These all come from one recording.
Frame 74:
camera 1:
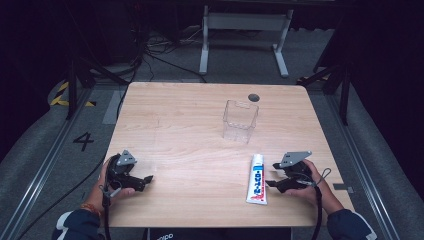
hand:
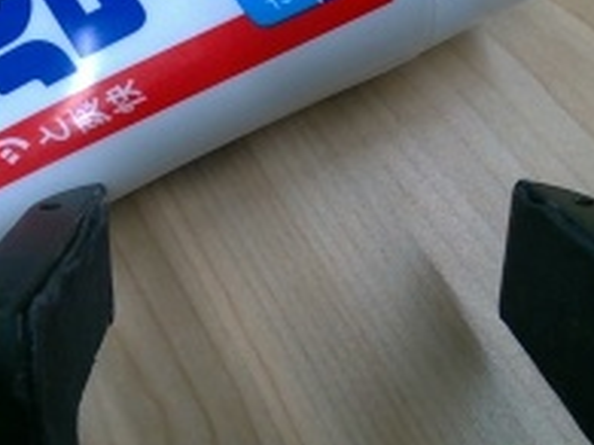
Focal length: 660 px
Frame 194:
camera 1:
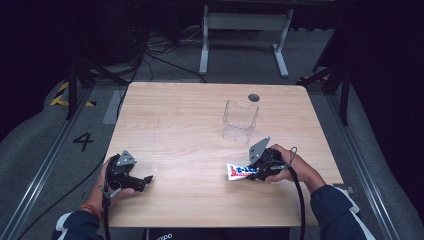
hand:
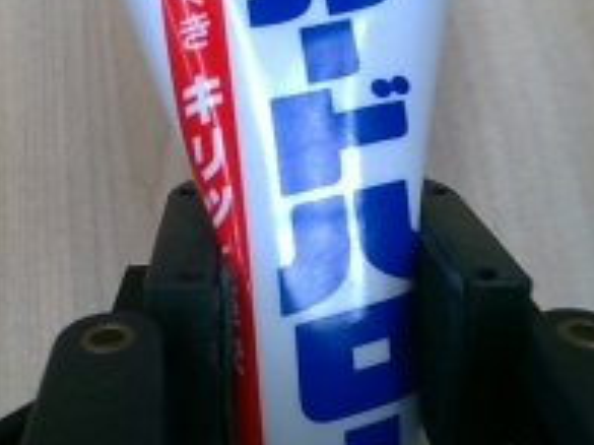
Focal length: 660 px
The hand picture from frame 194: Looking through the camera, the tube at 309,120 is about 7.8 centimeters away.
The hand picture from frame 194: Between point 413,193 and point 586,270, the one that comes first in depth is point 413,193.
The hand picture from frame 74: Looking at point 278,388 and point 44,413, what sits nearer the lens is point 44,413.
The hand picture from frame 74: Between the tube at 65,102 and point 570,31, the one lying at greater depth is point 570,31.
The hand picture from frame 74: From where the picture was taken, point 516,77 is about 13.6 centimeters away.
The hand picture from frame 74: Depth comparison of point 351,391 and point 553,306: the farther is point 351,391.
